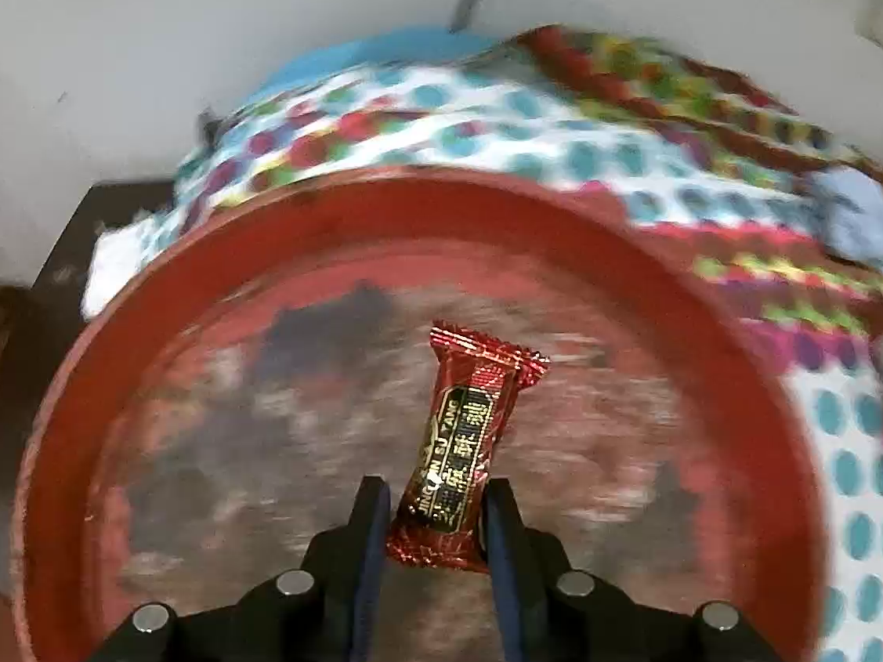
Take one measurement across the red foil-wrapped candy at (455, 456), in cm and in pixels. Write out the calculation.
Actual size ~ 6.3 cm
Edge pixels: (422, 566), (492, 337)
Apparent size = sqrt((492 - 422)**2 + (566 - 337)**2) = 239 px
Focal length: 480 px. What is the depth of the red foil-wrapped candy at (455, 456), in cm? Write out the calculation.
Depth = focal length * actual size / apparent size = 480 * 6.3 / 239 = 12.7 cm
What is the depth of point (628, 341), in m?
0.198
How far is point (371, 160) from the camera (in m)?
0.220
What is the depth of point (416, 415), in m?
0.189
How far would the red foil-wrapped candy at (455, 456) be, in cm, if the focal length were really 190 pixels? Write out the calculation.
Depth = focal length * actual size / apparent size = 190 * 6.3 / 239 = 5.0 cm
